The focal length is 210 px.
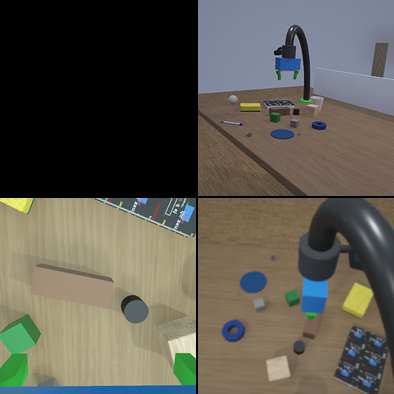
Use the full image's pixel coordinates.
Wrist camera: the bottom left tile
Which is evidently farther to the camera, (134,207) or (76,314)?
(76,314)

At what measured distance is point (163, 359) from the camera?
372 mm

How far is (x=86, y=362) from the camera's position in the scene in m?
0.37

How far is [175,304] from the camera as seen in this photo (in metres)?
0.35

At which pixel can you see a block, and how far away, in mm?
(72, 285), 291 mm

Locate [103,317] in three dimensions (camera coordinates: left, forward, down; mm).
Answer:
(-9, 348, 35)

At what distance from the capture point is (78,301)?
0.30 metres

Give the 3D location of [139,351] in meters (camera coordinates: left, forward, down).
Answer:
(-0.070, 0.366, 0.095)

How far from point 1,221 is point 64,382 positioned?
28.0 centimetres

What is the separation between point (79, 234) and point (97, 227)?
0.090ft

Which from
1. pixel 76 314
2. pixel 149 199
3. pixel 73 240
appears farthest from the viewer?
pixel 76 314

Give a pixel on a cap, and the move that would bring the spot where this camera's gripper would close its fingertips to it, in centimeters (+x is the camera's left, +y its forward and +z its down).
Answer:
(134, 309), offset (-5.1, 17.4, -2.5)

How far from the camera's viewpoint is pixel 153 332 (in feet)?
1.18

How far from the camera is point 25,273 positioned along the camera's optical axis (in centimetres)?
32.3

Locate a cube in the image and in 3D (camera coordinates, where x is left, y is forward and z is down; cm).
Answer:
(20, 334), at (11.2, 30.5, 5.6)

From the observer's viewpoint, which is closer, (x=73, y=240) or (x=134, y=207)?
(x=134, y=207)

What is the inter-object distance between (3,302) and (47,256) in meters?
0.10

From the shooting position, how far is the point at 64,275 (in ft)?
0.94

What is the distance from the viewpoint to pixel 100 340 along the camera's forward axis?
357mm

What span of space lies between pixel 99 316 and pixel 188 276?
15.4cm
